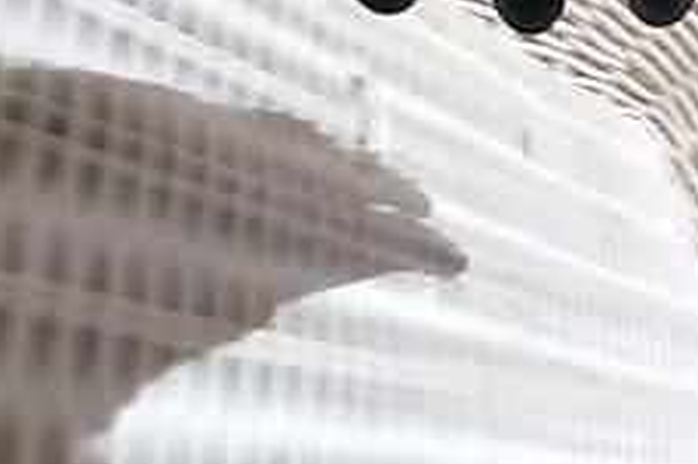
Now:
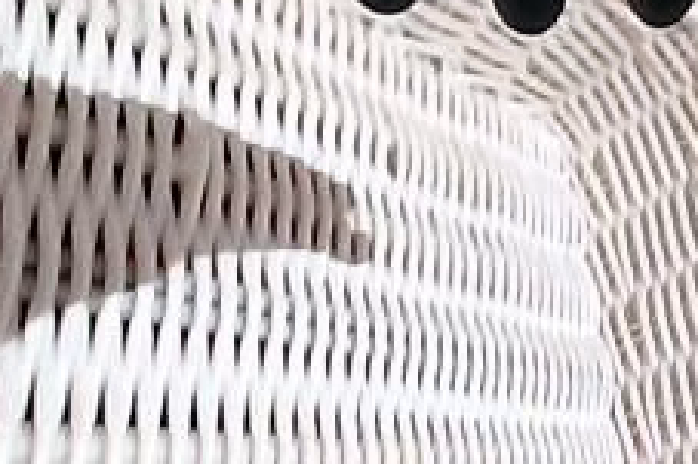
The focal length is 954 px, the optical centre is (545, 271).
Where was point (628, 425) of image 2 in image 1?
out of view
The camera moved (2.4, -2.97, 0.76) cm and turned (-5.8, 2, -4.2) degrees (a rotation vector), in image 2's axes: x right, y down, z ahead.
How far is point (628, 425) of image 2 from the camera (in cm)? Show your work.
Same point in image 1: out of view, so can't triangulate
Estimated depth ≈ 26.1 cm
